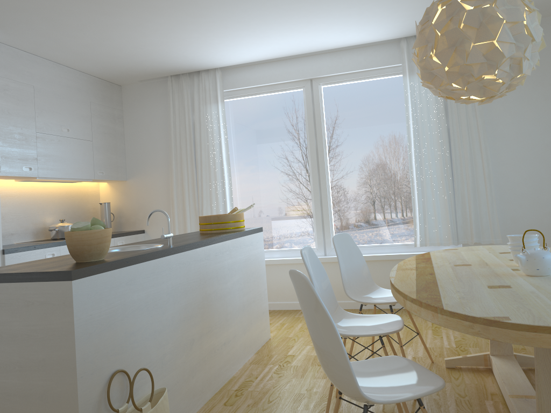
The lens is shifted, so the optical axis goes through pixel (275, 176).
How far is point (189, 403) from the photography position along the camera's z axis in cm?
263

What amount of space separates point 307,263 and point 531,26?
1.63 meters

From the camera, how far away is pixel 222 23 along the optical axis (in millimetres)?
4042

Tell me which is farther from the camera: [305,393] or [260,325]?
[260,325]

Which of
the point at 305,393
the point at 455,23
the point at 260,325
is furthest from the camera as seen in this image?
the point at 260,325

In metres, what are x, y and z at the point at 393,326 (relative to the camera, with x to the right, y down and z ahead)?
(0.61, 0.78, 2.47)

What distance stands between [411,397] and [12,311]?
156 cm

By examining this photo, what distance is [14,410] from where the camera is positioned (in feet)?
6.21

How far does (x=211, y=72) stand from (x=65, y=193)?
2.10 m

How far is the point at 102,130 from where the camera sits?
5.34 meters

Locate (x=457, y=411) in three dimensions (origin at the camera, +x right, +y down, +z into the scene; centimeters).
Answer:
(94, 122, 247)

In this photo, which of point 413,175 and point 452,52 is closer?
point 452,52

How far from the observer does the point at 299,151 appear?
5.22 metres

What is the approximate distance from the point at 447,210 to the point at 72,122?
3838 mm

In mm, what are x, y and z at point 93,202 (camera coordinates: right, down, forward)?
(-2171, 311, 5694)

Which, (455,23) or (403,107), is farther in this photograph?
(403,107)

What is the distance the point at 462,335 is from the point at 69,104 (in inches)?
167

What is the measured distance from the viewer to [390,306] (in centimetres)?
306

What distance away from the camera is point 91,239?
6.93 feet

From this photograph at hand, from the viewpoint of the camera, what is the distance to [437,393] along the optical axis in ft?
8.87

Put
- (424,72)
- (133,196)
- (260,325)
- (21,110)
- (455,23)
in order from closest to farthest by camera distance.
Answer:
1. (455,23)
2. (424,72)
3. (260,325)
4. (21,110)
5. (133,196)

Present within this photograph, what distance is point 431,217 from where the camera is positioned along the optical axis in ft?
15.2

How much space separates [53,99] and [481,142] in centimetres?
415
